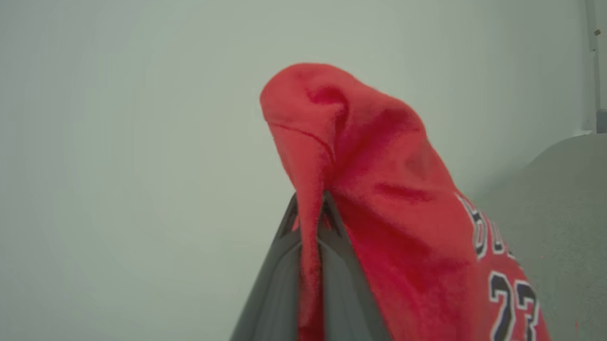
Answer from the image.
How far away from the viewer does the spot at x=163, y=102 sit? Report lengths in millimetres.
376 millimetres
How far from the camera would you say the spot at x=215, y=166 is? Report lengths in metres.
0.422 metres
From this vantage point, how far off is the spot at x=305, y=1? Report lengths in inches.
16.5 inches
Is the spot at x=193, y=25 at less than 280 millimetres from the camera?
no
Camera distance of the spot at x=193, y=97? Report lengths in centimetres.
38.9 centimetres
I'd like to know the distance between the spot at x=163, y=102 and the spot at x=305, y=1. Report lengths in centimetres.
27.0 centimetres
